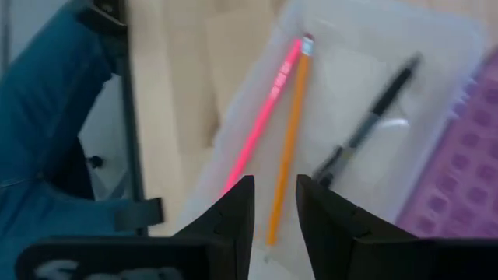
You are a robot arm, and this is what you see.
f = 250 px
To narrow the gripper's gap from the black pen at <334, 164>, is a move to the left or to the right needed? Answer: Right.
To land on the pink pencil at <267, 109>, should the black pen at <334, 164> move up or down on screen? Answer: Up.
